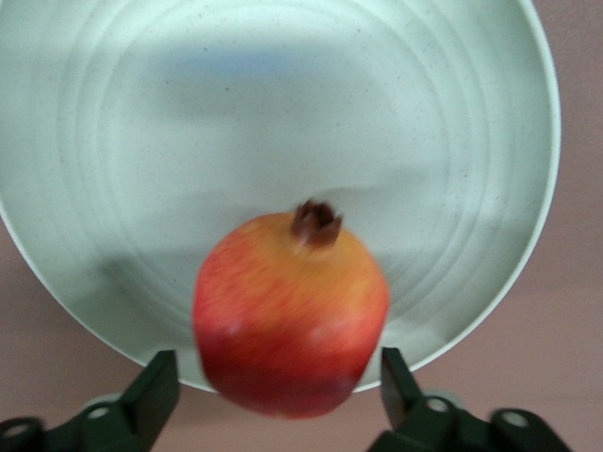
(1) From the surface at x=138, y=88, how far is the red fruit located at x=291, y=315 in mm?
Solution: 112 mm.
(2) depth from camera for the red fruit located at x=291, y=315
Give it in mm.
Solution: 122 mm.
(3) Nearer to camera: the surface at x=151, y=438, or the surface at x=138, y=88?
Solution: The surface at x=151, y=438.
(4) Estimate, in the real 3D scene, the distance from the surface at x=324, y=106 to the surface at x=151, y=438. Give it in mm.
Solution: 139 mm.
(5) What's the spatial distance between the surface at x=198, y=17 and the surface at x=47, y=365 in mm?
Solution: 221 mm.
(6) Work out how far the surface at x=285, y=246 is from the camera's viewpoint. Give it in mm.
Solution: 135 mm.
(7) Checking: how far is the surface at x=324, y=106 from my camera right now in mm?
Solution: 152 mm.
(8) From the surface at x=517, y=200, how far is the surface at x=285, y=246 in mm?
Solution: 99 mm.
